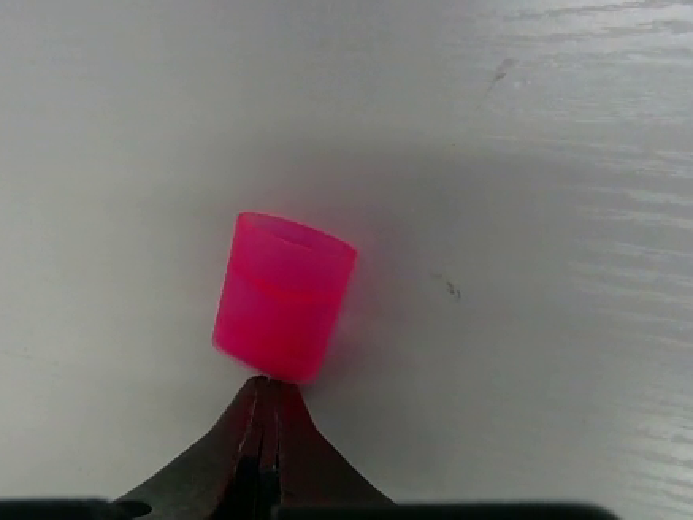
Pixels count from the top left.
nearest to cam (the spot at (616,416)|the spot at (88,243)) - The spot at (616,416).
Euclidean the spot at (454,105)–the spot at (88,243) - 0.091 m.
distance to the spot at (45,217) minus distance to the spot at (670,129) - 0.037 m.
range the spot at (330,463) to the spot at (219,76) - 0.085 m.
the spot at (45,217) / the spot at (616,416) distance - 0.138 m.
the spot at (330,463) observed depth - 0.090 m.
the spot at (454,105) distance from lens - 0.123 m.
